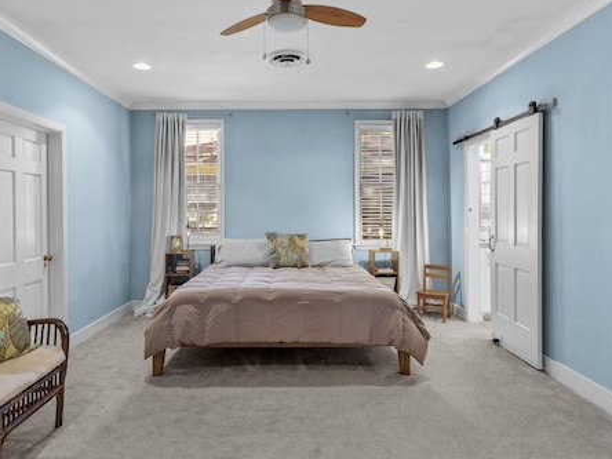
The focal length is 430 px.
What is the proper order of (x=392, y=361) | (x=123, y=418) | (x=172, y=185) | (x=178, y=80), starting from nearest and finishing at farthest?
(x=123, y=418) → (x=392, y=361) → (x=178, y=80) → (x=172, y=185)

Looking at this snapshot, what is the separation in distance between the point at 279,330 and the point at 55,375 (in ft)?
5.17

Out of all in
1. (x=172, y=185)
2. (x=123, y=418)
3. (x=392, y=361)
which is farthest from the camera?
(x=172, y=185)

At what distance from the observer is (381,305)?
3472mm

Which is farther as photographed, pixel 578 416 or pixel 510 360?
pixel 510 360

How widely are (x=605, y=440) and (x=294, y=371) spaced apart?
6.69 feet

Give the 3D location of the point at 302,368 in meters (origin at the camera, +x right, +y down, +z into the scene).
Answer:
(-0.04, 1.14, 3.59)

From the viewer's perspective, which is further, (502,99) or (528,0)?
(502,99)

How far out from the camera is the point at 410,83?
4889mm

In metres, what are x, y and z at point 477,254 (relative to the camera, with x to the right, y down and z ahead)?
(2.02, 0.29, 5.19)

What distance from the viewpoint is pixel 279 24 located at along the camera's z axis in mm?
2438

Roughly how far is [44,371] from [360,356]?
2.49 m

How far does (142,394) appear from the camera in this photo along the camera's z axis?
3.08 m

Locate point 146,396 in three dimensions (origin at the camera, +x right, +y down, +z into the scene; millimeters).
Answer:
(-1137, 1182, 3052)

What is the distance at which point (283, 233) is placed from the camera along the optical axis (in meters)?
5.57

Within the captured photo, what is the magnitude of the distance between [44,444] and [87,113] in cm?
329

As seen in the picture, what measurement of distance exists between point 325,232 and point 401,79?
213cm

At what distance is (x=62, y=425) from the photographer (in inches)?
102

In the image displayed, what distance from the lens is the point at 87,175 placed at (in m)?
4.46

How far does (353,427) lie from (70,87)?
3922 mm

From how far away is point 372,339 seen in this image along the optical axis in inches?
136

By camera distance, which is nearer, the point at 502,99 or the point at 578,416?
the point at 578,416

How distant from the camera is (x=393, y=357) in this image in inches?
153
